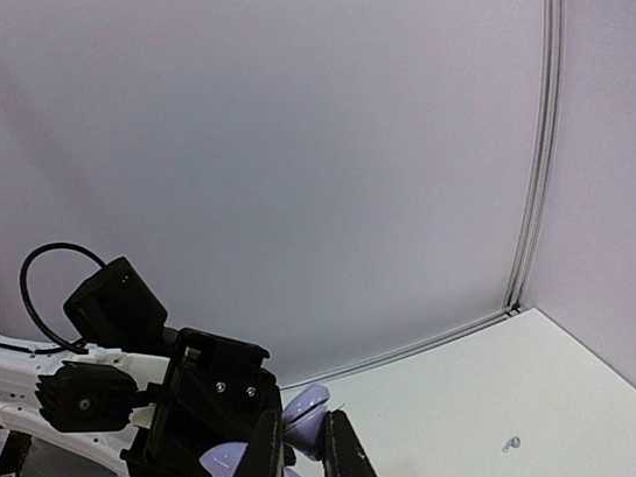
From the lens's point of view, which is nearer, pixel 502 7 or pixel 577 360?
pixel 502 7

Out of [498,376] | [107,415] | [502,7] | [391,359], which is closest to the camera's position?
[107,415]

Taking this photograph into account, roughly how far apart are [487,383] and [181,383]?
0.587 meters

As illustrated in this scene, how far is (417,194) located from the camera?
0.639m

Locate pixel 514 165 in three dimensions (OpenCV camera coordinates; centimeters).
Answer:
(37.9, -13.8, 69.6)

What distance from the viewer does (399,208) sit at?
63.9 cm

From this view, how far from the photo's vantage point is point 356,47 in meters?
0.499

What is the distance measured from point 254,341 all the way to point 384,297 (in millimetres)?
242

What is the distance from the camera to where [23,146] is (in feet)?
1.301

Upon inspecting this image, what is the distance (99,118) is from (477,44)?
1.884ft

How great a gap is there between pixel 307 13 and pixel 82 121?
318 millimetres

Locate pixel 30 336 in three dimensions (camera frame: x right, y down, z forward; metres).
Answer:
(-0.450, 0.161, 0.502)

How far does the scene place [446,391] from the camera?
0.621 meters

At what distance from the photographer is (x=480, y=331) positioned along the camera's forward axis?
0.751 metres

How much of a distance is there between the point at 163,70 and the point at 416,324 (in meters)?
0.641

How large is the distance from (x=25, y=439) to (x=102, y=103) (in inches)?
21.40

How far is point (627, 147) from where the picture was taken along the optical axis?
527 mm

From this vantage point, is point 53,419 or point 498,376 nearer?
point 53,419

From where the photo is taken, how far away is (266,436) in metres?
0.080

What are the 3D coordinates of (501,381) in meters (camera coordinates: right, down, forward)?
(0.326, 0.255, 0.626)

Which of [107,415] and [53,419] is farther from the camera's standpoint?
[107,415]

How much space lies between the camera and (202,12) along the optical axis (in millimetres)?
412

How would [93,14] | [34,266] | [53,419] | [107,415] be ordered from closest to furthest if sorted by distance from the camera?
[53,419], [107,415], [93,14], [34,266]
